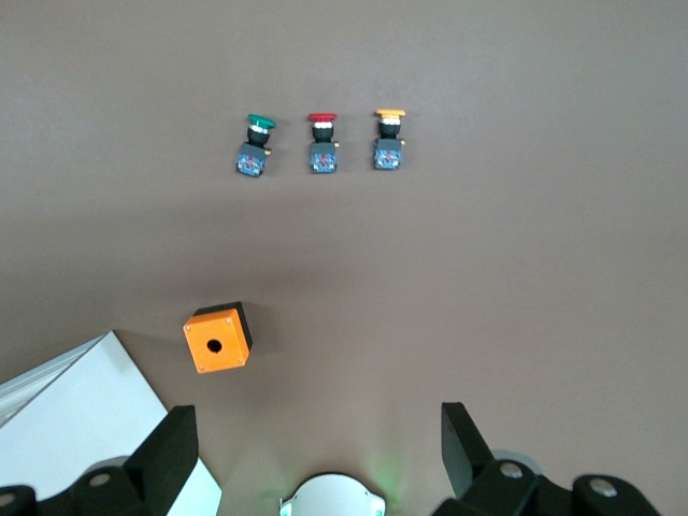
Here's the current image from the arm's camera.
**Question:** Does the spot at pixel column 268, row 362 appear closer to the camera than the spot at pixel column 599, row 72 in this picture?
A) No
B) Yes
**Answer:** A

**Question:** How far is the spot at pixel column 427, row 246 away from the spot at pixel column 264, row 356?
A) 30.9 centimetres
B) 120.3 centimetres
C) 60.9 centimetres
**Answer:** A

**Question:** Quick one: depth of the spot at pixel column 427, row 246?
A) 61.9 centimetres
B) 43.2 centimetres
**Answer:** A

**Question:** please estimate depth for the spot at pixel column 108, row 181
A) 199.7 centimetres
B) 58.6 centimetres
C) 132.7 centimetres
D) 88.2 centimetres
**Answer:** B

